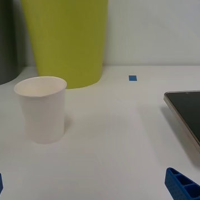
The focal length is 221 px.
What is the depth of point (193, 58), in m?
0.617
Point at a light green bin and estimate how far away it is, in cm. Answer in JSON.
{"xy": [65, 25], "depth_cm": 43.0}
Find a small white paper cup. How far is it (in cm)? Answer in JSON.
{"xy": [43, 109], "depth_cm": 28.8}
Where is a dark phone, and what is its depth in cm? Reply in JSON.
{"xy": [197, 121], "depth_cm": 29.5}
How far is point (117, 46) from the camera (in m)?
0.617
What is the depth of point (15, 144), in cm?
32.6
